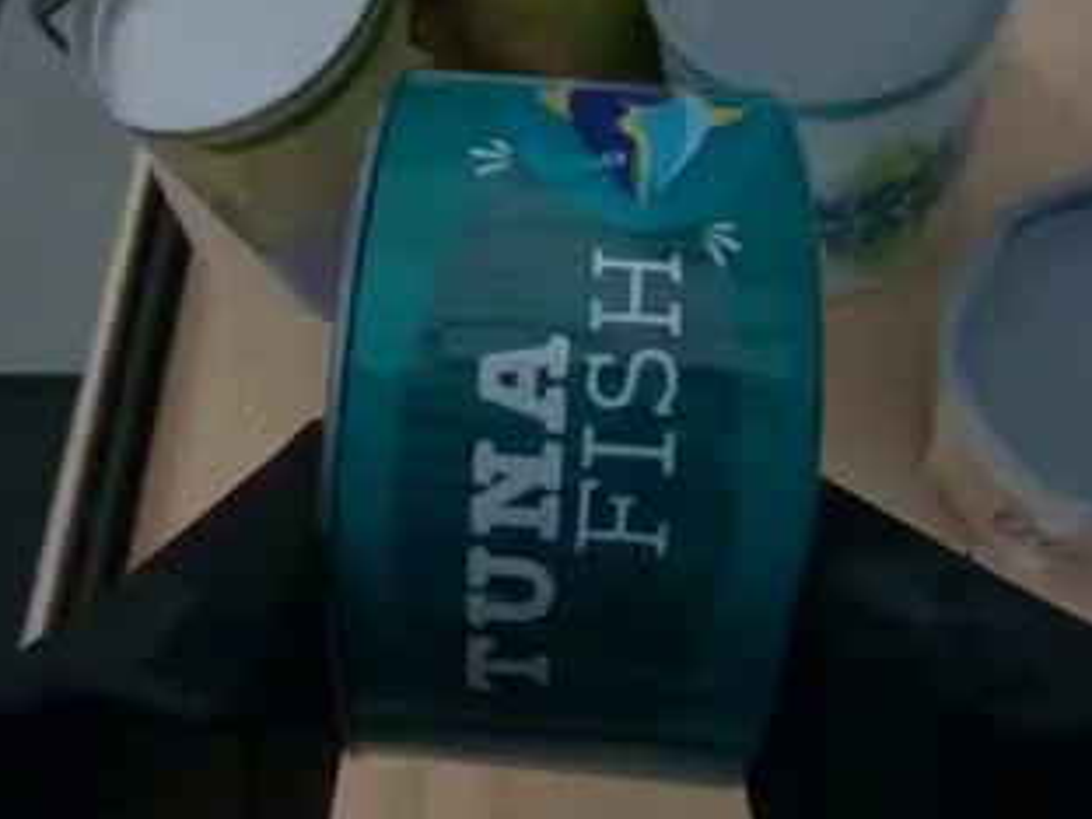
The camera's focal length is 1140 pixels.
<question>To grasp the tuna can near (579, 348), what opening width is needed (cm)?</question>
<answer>3 centimeters.</answer>
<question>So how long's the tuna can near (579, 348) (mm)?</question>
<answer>53 millimeters.</answer>
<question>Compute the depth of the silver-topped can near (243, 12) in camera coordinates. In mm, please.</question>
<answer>218 millimeters.</answer>
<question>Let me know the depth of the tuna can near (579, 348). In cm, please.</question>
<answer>8 centimeters.</answer>
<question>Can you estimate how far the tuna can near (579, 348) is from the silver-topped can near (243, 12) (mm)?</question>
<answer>159 millimeters.</answer>
